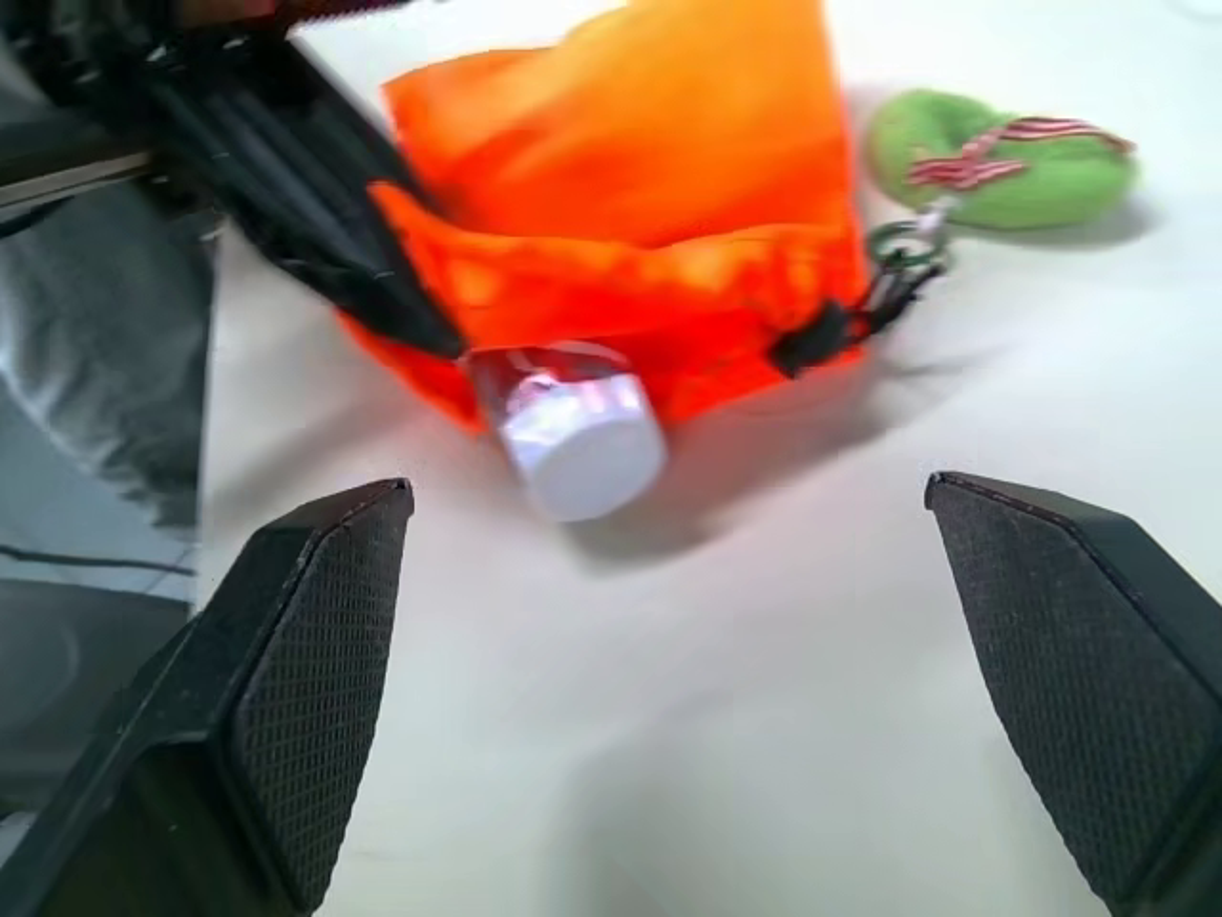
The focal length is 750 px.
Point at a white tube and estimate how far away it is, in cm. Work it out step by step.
Location: (571, 438)
Edge pixels: (506, 452), (640, 379)
Apparent size = √((640 - 506)² + (452 - 379)²) = 153 px
True size ≈ 3.2 cm
Distance from the camera = focal length · true size / apparent size = 750 · 3.2 / 153 = 15.7 cm
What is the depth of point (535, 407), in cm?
15.3
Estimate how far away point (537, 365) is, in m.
0.158
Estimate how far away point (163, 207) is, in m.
0.161
